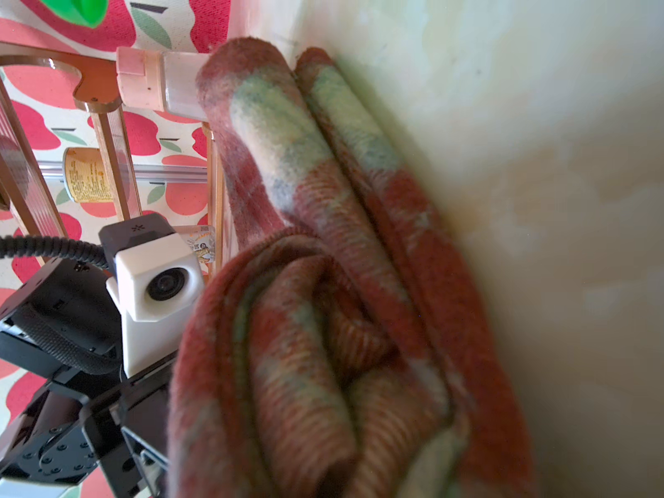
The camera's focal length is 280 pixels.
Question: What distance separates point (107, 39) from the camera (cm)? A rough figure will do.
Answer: 40

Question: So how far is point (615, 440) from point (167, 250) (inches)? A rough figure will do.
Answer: 5

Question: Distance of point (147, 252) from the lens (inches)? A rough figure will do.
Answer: 5

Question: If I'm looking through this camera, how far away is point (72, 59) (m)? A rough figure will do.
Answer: 0.34

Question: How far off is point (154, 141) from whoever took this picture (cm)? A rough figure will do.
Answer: 66

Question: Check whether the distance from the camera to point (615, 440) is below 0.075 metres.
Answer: Yes.

